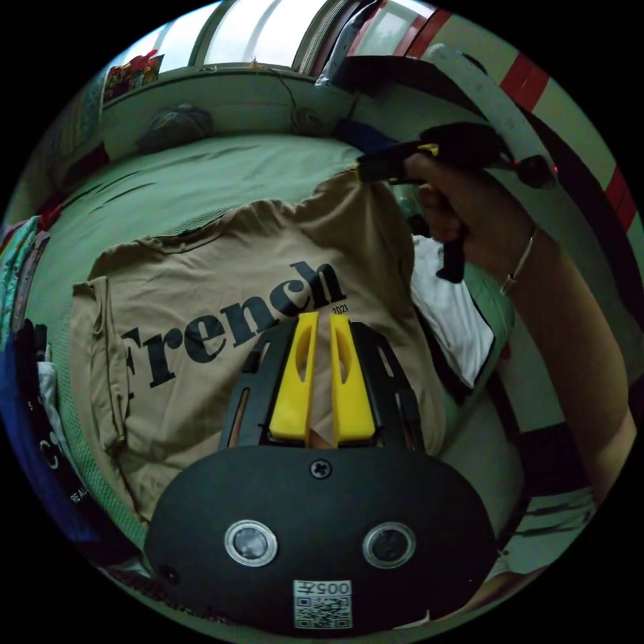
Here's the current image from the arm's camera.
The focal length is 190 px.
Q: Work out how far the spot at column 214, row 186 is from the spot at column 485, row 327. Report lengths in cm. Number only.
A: 110.6
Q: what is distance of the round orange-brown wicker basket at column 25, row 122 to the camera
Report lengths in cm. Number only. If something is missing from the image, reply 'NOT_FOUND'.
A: NOT_FOUND
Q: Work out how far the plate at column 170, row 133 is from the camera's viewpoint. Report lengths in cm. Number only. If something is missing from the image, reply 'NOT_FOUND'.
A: NOT_FOUND
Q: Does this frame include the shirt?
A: yes
